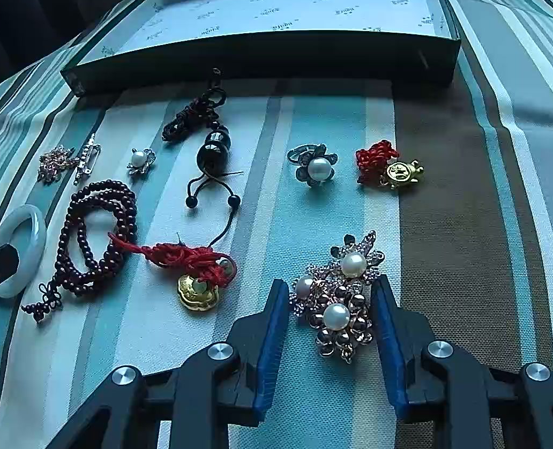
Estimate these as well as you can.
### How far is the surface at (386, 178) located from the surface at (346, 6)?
0.208 meters

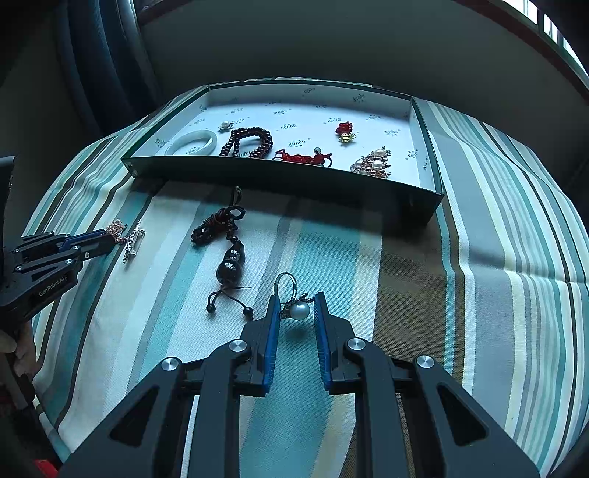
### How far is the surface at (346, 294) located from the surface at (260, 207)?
0.096 meters

